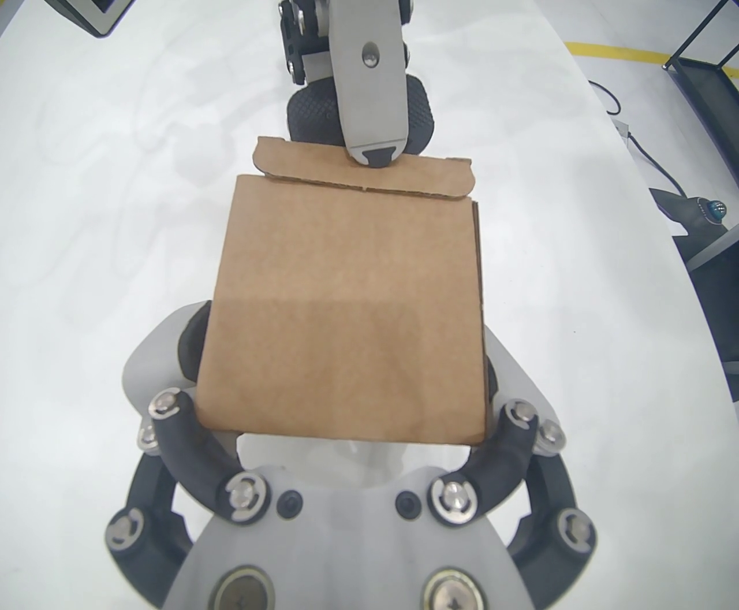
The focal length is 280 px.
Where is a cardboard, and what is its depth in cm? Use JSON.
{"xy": [344, 324], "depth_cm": 9.0}
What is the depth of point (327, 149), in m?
0.10
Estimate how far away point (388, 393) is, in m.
0.09
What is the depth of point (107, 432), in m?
0.14
